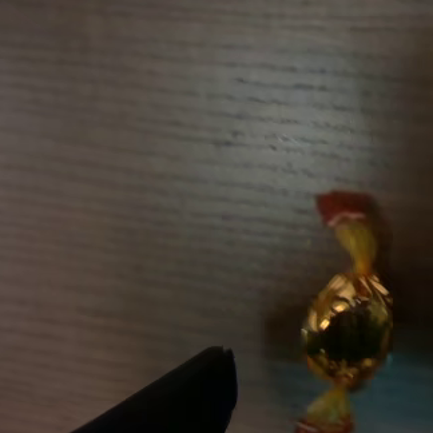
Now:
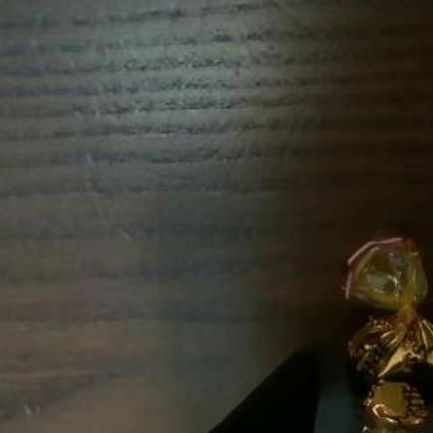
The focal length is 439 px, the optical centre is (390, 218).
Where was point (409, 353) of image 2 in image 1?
moved
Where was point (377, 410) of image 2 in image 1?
moved
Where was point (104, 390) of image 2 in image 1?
out of view
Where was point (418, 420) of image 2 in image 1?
on the gripper
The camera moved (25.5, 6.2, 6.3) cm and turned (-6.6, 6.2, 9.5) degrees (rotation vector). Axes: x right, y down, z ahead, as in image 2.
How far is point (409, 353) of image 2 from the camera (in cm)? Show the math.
In image 1: it moved, so can't triangulate
Depth ≈ 7.5 cm
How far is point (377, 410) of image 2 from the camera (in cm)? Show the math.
In image 1: it moved, so can't triangulate
Depth ≈ 7.3 cm
